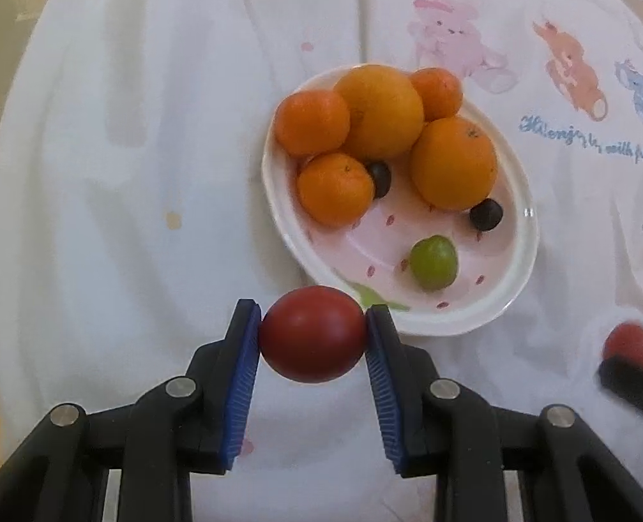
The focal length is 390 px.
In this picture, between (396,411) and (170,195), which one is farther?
(170,195)

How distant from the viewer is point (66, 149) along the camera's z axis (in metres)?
0.191

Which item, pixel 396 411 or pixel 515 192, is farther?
pixel 515 192

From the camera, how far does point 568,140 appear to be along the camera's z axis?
31.0 cm

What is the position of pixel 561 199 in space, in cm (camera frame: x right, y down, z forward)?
(20.5, -4.7, 28.8)

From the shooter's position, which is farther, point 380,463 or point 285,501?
point 380,463

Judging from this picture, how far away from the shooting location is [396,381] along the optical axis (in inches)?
3.41

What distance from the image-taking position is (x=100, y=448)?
0.209 feet

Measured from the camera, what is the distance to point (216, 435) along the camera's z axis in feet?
0.237

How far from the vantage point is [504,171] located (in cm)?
27.3

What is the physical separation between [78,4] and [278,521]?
37.6 centimetres

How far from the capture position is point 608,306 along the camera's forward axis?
27.2 cm

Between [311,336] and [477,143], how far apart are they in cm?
18.6

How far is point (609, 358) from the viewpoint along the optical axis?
0.432 feet

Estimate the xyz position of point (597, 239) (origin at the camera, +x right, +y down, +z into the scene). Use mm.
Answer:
(245, -11, 287)

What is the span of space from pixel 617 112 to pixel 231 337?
1.617ft

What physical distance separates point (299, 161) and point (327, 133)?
1.07 inches

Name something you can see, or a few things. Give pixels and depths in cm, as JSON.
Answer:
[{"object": "white sheet", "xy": [180, 92], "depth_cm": 21.5}, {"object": "white plate", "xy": [519, 265], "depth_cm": 24.5}, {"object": "deep red tomato", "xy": [311, 343], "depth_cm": 10.2}]
